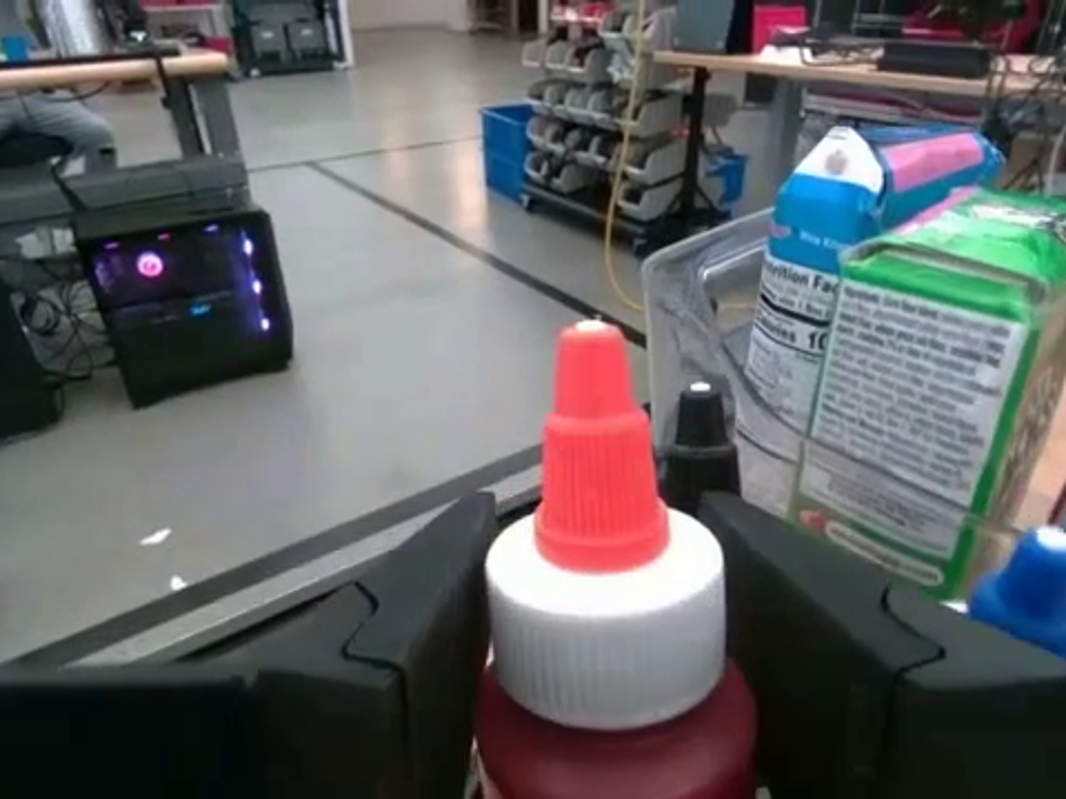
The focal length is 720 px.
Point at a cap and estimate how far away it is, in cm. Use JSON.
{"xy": [596, 453], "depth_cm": 7.7}
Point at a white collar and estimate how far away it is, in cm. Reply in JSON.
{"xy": [602, 598], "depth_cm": 7.5}
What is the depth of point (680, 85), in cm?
270.6
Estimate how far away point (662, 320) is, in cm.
21.0
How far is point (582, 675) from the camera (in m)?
0.075
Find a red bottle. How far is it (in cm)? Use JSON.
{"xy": [602, 664], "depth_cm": 7.4}
